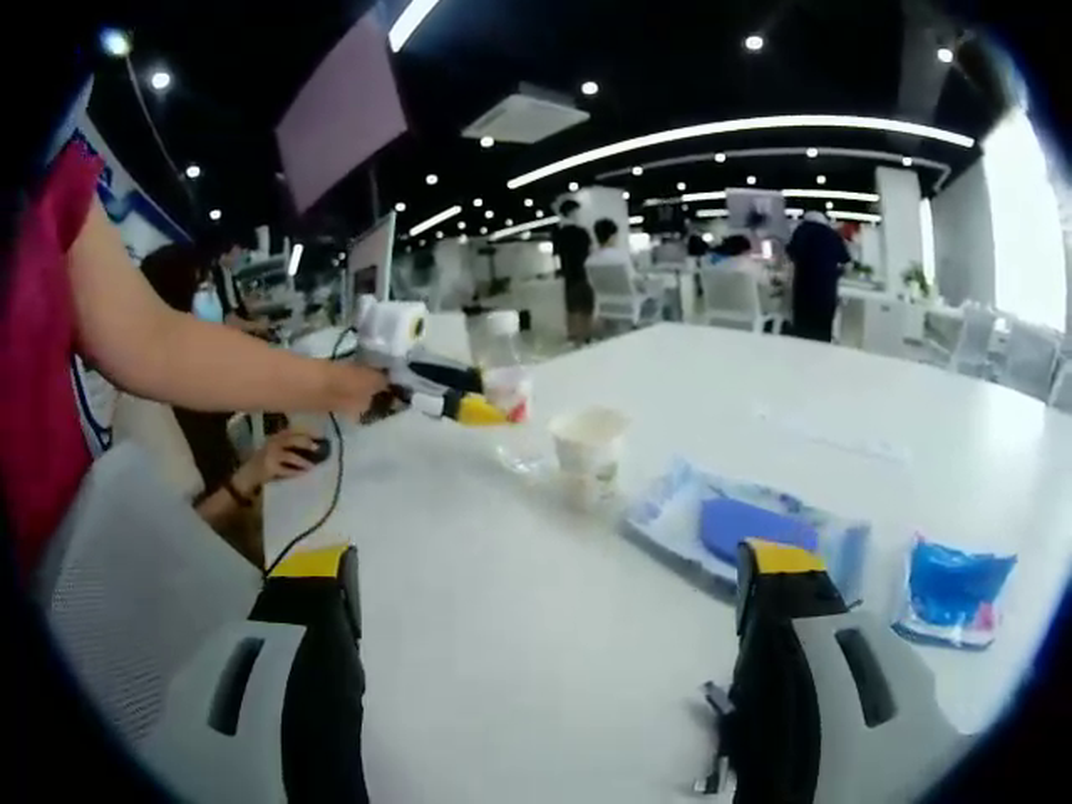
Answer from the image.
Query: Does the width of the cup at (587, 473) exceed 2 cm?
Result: Yep
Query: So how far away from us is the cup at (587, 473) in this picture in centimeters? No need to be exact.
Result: 30 cm
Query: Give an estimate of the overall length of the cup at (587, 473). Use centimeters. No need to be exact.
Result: 9 cm
